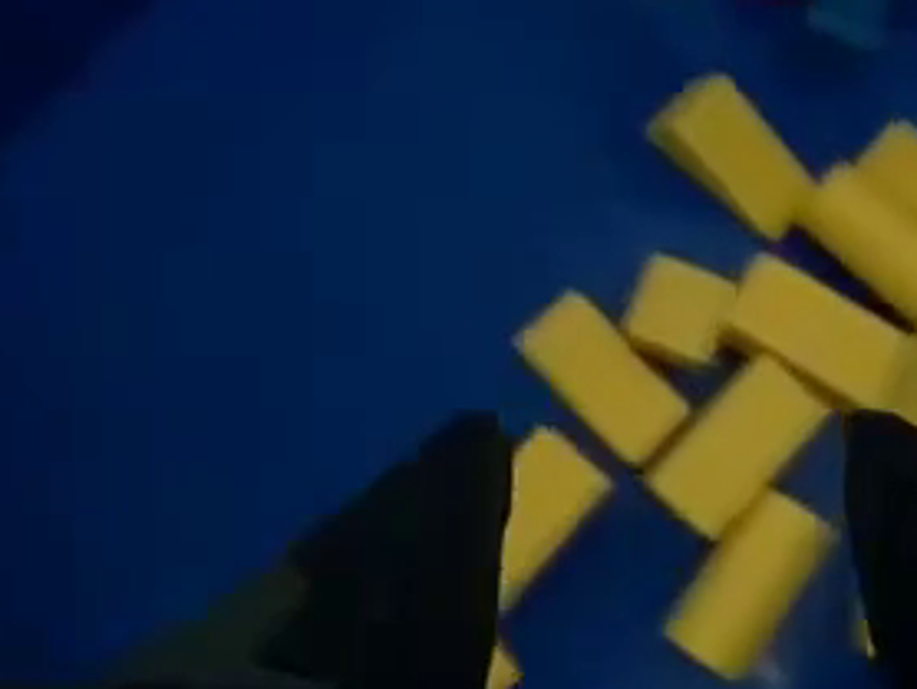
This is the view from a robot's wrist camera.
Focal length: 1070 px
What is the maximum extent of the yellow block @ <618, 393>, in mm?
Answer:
62 millimetres
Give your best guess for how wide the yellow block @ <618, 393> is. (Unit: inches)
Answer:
1.2 inches
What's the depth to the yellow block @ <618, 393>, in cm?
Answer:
37.8 centimetres
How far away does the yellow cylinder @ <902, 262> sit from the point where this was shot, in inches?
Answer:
15.2 inches
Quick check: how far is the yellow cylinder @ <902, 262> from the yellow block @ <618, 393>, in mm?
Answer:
113 millimetres
